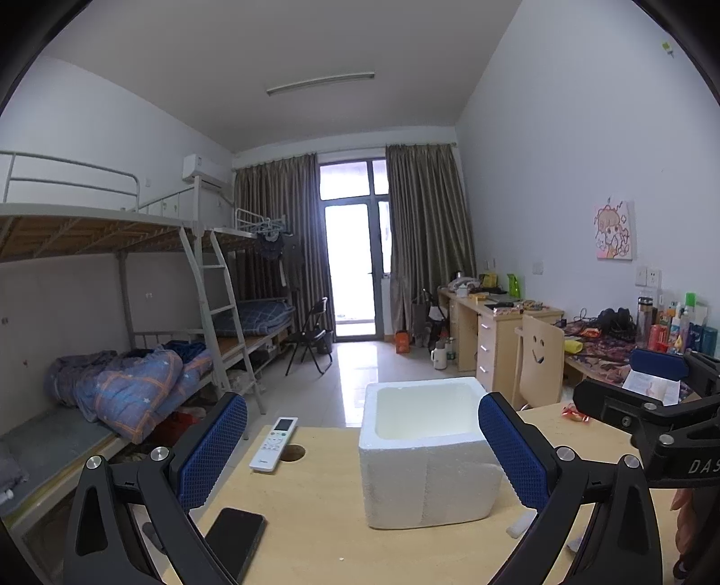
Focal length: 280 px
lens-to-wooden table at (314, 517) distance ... 0.3 m
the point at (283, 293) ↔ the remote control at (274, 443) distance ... 3.4 m
